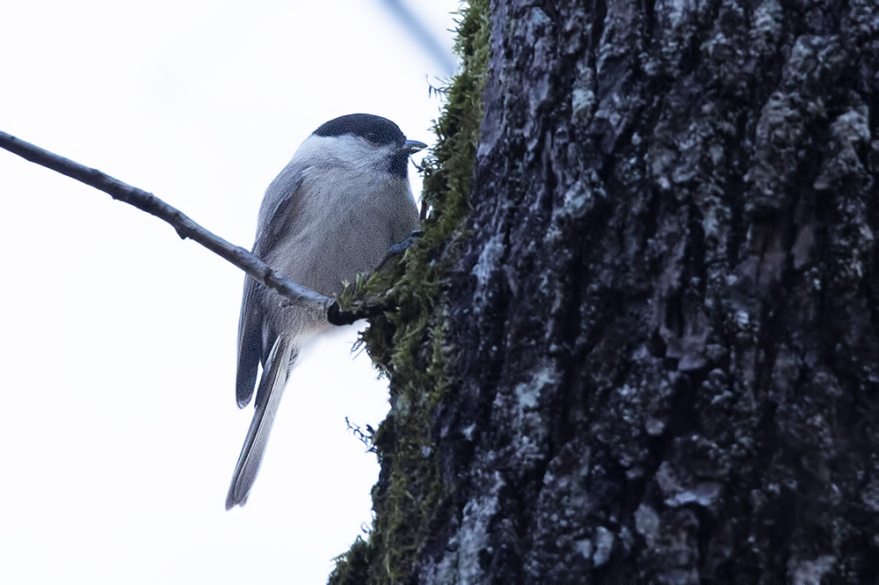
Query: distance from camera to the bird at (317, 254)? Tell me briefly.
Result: 14.0 inches or so.
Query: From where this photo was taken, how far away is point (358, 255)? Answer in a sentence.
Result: It's about 13.8 inches away.
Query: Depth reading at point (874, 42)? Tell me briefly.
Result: Roughly 7.9 inches from the viewpoint.
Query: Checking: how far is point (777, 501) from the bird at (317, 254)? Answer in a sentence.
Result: The distance is about 7.2 inches.
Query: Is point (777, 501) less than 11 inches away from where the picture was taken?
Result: yes
